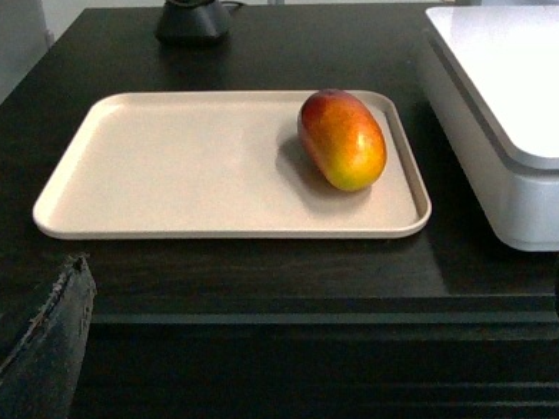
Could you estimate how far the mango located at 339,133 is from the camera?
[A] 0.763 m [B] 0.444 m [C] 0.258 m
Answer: B
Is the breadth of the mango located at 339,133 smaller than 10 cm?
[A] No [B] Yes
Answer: B
